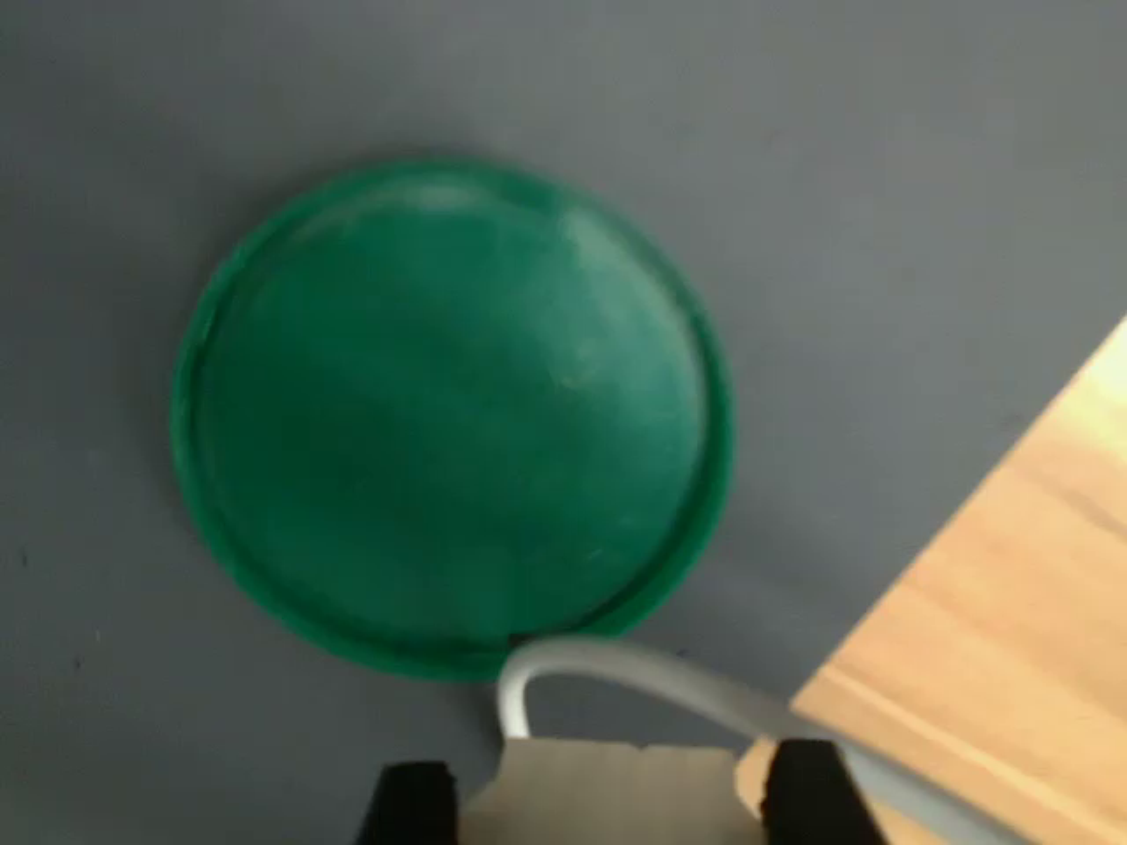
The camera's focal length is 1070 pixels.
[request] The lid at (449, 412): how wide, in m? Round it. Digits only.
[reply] 0.09
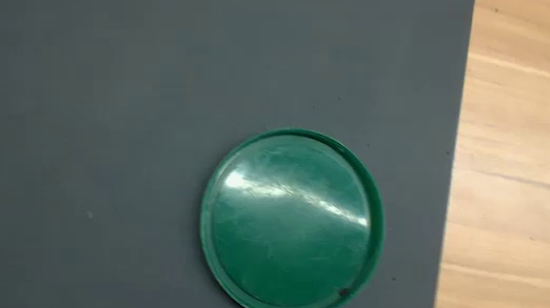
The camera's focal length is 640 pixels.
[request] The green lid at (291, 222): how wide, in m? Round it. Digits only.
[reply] 0.09
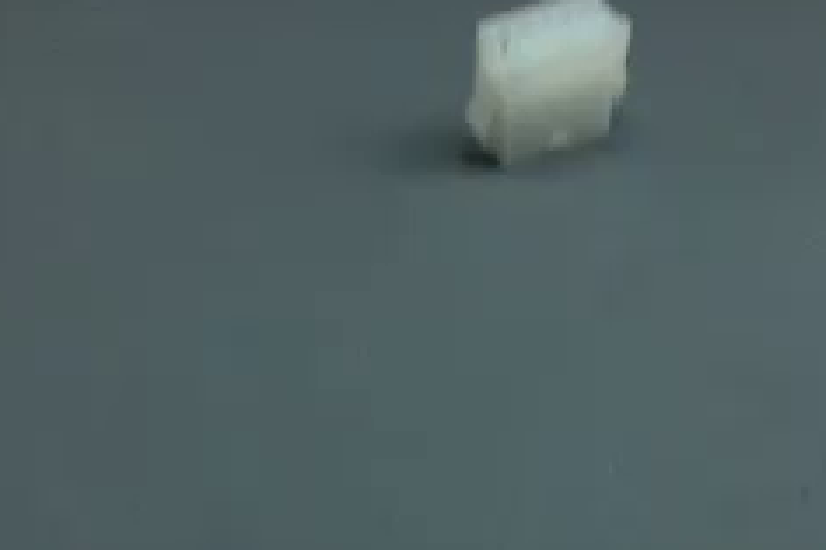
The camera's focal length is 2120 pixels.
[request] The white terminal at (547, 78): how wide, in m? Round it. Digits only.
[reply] 0.03
